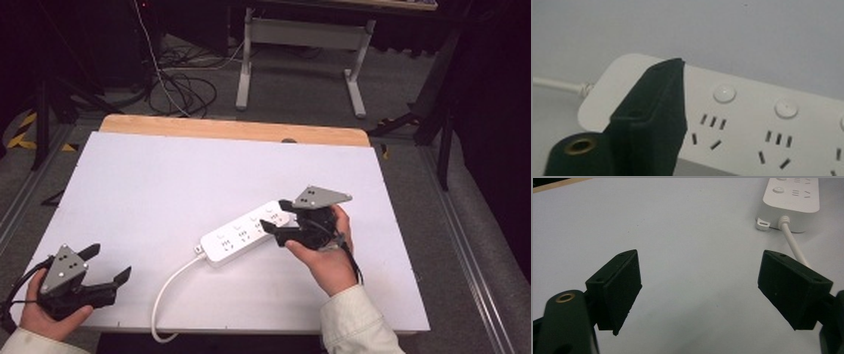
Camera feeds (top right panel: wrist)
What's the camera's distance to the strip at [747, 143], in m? around 0.194 metres
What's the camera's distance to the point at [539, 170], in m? around 0.238 metres
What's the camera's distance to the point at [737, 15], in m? around 0.309 metres
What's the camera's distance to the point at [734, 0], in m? around 0.323 metres
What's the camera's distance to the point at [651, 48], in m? around 0.295 metres
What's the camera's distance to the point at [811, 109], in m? around 0.202 metres
